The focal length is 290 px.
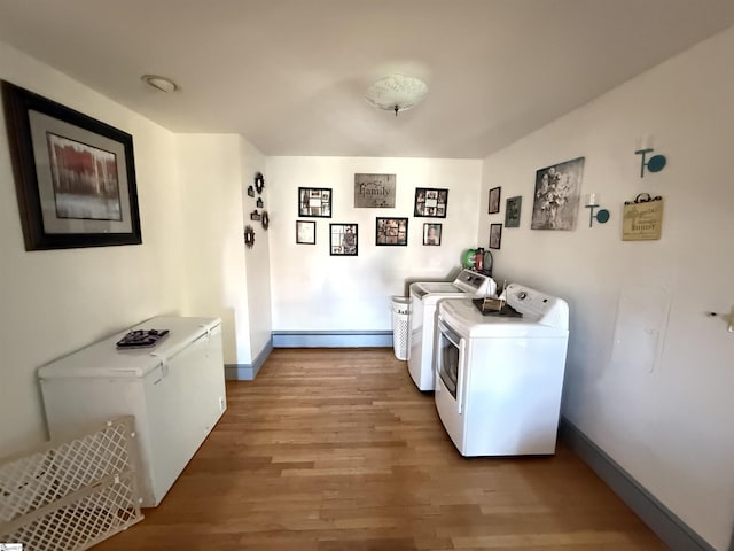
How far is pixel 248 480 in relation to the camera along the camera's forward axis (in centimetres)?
164

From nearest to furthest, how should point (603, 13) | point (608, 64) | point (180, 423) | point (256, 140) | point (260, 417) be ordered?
point (603, 13) → point (608, 64) → point (180, 423) → point (260, 417) → point (256, 140)

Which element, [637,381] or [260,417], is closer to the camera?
[637,381]

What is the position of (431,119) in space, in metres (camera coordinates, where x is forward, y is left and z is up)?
(2.07, -0.47, 1.13)

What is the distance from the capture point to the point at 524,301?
6.53 ft

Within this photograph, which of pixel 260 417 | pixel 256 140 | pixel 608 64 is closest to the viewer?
pixel 608 64

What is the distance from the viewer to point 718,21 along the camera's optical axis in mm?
1079

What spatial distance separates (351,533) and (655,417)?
1.57 meters

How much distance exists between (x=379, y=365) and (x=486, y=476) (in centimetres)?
149

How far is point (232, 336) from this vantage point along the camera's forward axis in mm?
2670

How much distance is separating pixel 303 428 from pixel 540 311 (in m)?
1.80

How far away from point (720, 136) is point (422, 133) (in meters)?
1.68

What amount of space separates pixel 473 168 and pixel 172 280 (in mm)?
3227

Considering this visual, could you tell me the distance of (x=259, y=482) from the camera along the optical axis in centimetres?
162

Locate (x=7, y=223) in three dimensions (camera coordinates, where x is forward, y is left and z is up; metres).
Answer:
(1.26, 1.58, 0.23)

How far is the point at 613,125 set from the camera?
159 centimetres

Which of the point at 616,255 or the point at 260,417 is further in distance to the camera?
the point at 260,417

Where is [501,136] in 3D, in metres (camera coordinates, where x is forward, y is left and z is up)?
(2.42, -1.14, 1.18)

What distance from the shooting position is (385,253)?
336cm

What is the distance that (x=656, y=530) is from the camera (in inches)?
53.4

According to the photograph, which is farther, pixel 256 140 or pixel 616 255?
pixel 256 140

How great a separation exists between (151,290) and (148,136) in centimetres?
115

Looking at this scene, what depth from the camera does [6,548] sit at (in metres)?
1.07
